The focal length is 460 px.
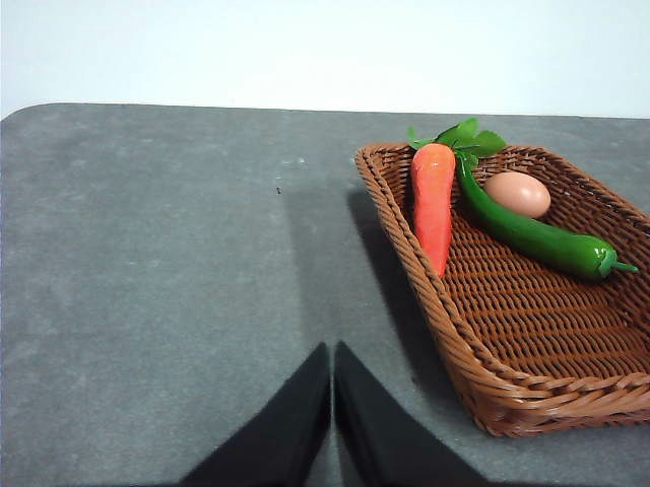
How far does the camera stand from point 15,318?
0.979ft

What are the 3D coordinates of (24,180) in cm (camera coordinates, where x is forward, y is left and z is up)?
(46.1, 30.6, 6.4)

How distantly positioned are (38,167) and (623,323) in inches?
21.68

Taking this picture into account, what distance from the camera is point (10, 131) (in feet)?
1.868

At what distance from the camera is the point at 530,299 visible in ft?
1.085

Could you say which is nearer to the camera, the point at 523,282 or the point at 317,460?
the point at 317,460

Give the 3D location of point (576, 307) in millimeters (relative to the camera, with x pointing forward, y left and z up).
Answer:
(327, -172, -45)

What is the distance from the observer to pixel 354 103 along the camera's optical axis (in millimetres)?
729

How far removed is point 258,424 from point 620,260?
34.2 centimetres

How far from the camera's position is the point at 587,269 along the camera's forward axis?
1.094 feet

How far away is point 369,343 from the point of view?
299 millimetres

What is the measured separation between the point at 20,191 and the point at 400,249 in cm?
37.6

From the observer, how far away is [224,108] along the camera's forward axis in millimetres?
706

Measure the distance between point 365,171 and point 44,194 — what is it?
1.001 ft

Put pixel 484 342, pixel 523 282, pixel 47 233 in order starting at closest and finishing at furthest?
pixel 484 342
pixel 523 282
pixel 47 233

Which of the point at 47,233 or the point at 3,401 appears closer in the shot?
the point at 3,401

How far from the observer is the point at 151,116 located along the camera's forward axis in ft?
2.125
